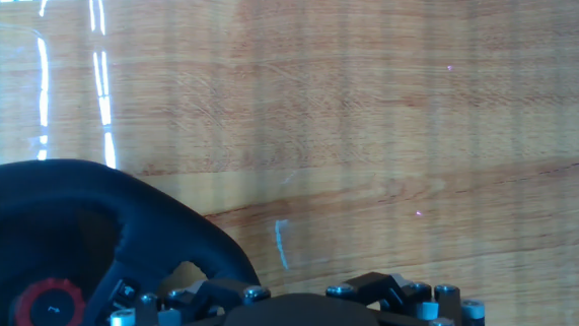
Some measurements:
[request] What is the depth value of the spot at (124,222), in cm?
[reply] 29.9 cm
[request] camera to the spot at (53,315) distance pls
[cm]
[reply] 26.3 cm
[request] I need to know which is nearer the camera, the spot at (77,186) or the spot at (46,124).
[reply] the spot at (77,186)
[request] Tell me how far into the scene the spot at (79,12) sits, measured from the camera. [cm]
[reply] 42.5 cm
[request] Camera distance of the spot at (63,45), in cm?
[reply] 42.6 cm
